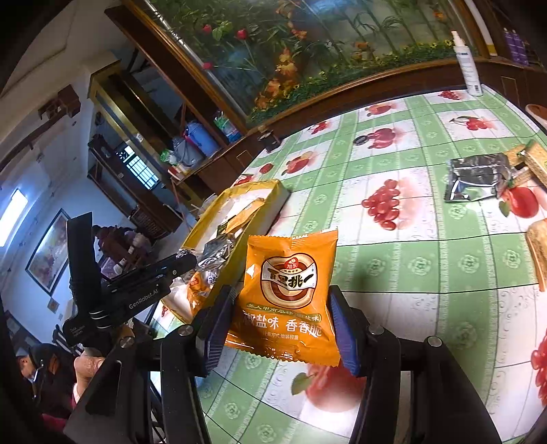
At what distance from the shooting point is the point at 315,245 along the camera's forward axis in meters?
0.123

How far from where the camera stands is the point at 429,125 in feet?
0.947

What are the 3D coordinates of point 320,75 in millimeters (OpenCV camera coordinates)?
(255, -993, 1016)

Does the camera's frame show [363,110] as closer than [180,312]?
No

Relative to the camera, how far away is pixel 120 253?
2.449 metres

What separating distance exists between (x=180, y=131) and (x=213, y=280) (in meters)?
2.267

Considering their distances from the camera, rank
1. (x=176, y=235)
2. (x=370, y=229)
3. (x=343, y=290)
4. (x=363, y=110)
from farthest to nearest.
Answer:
(x=176, y=235) > (x=363, y=110) > (x=370, y=229) > (x=343, y=290)

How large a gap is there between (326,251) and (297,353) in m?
0.059

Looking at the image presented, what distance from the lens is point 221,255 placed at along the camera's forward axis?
0.324m

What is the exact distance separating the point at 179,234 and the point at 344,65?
333.2 cm

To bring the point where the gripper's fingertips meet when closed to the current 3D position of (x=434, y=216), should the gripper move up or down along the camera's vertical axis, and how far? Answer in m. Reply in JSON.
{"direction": "up", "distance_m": 0.058}

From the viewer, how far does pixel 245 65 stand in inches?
42.38

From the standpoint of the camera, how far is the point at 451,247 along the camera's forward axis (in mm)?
156

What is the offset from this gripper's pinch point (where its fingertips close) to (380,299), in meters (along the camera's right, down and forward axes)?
(0.093, 0.023, 0.045)

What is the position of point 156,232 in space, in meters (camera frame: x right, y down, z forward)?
(-2.501, -0.047, 3.789)

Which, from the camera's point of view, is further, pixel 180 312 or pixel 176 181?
pixel 176 181

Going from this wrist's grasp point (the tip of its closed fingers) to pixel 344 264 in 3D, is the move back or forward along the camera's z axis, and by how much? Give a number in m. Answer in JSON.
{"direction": "forward", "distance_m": 0.096}

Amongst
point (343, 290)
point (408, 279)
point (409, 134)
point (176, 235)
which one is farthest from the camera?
point (176, 235)

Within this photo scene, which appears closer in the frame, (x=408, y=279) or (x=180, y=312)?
(x=408, y=279)

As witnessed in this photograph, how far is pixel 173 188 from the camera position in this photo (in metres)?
2.199

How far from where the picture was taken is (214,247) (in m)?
0.348

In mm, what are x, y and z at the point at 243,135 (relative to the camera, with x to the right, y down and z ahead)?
(-271, -770, 1477)

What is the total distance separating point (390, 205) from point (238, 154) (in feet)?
4.939

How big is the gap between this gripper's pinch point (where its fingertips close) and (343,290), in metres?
0.102

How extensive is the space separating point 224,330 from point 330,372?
0.400 feet

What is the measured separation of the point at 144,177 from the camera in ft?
12.773

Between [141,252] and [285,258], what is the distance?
11.449ft
